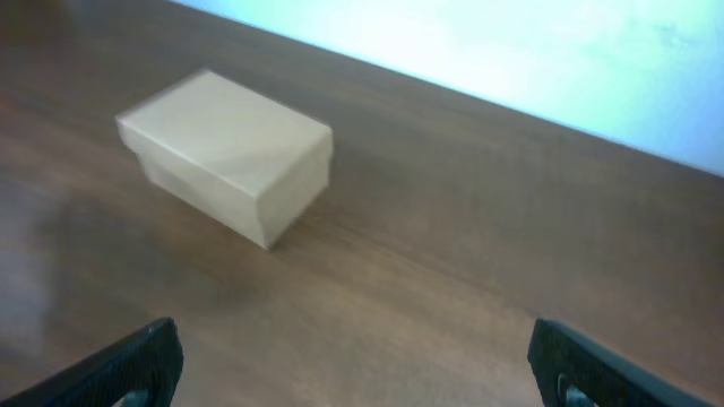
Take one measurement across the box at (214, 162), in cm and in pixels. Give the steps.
Actual size ≈ 15.8 cm
Opposite edges: (191, 203), (256, 93)
Size in pixels = √((256 - 191)² + (203 - 93)²) = 128 px
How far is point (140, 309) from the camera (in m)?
0.374
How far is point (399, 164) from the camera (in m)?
0.558
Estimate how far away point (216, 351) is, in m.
0.357
